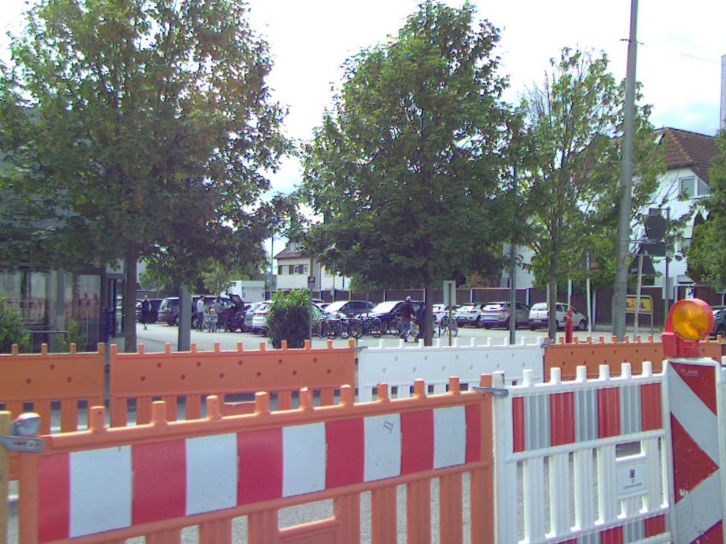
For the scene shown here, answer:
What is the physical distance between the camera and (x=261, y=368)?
607 cm

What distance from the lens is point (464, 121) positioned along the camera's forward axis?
16093 millimetres

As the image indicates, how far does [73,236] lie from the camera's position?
13193 mm

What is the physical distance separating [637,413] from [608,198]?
1507 centimetres

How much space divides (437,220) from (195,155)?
208 inches

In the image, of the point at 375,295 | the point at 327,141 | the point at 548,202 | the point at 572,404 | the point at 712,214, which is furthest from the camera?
the point at 375,295

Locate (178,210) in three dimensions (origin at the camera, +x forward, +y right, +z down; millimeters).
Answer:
(12453, -3236, -1038)

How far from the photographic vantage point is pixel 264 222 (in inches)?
621

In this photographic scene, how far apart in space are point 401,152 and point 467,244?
366 cm

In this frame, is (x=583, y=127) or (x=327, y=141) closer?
(x=327, y=141)

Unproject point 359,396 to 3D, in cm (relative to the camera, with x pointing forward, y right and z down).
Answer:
(650, -5, 107)

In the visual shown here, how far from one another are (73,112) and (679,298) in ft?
114

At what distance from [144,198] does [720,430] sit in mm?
9419

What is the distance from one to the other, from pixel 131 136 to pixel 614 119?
12869 mm

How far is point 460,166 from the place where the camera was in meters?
18.1

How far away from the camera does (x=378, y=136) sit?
16089 mm

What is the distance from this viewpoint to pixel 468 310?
4623 cm

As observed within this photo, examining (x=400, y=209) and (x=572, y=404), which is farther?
(x=400, y=209)

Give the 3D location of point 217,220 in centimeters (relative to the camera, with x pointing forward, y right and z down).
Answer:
(1365, -280, -94)

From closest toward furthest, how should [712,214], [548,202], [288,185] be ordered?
[288,185] → [548,202] → [712,214]

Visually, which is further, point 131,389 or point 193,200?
point 193,200

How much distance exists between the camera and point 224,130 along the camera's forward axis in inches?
527

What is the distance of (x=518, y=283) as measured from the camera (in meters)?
49.1
